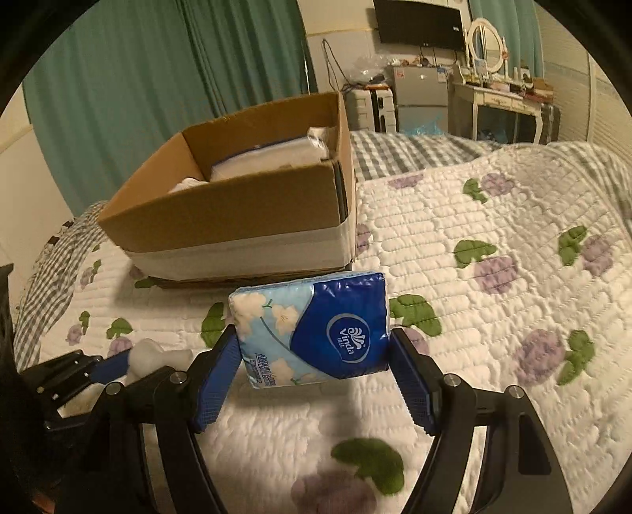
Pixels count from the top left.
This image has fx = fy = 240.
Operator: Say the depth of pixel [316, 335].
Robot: 96 millimeters
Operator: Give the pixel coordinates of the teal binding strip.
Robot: I can't answer that: there isn't a teal binding strip in the photo.
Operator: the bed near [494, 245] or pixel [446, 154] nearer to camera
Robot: the bed near [494, 245]
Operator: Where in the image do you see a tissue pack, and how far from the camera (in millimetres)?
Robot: [312, 328], 95 millimeters
